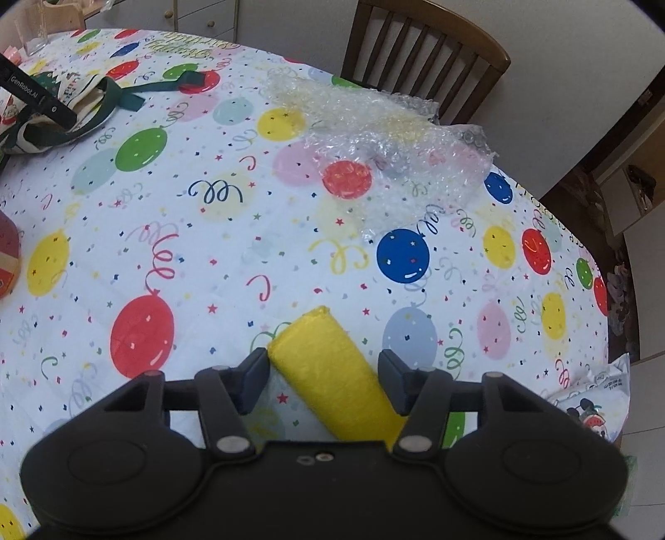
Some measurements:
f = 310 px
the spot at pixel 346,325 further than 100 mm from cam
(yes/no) yes
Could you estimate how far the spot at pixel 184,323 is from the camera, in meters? 0.158
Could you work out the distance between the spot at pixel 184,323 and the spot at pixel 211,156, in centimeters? 12.7
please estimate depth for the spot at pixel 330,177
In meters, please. 0.217
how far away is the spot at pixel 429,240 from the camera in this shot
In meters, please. 0.214
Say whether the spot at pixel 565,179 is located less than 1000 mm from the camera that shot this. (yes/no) no
